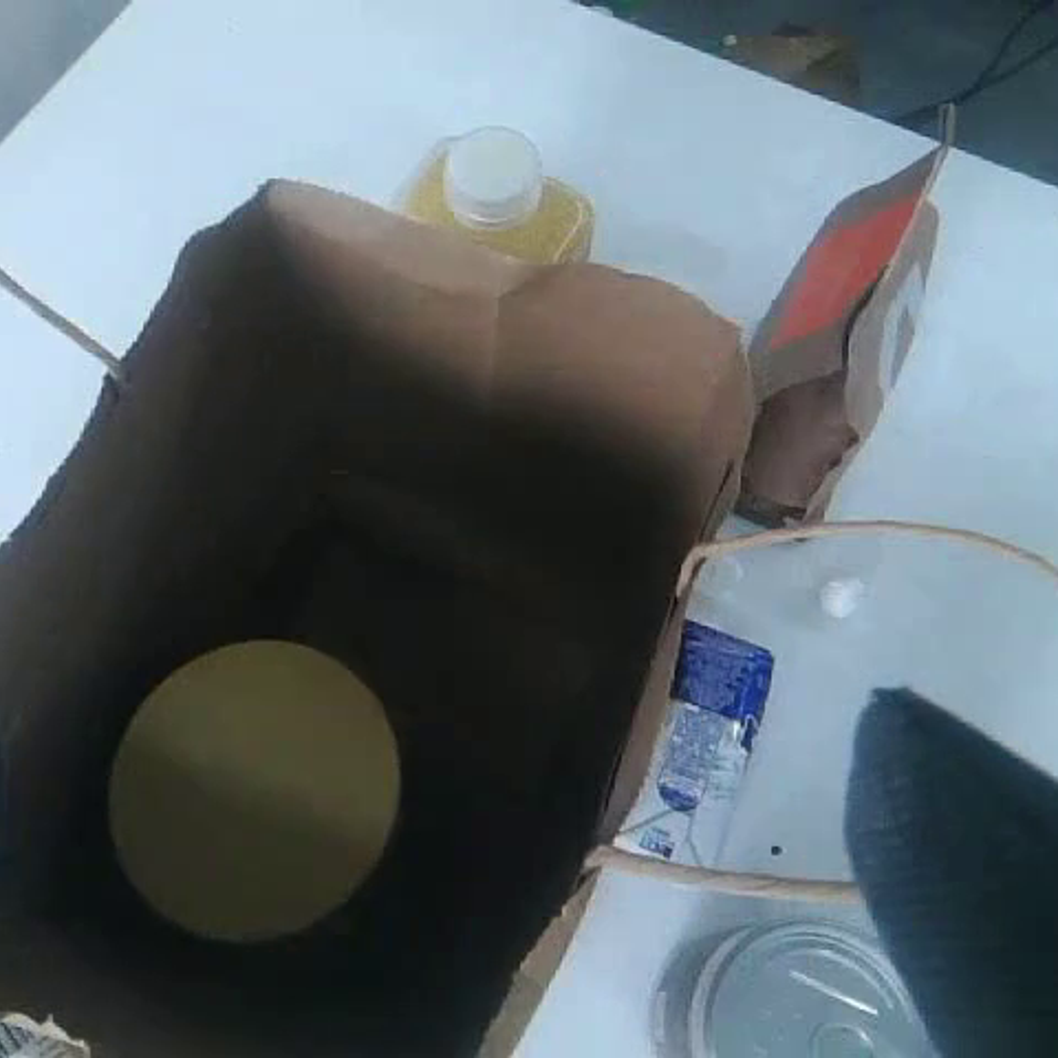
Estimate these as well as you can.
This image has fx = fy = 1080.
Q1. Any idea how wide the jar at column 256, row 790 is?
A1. 9.2 centimetres

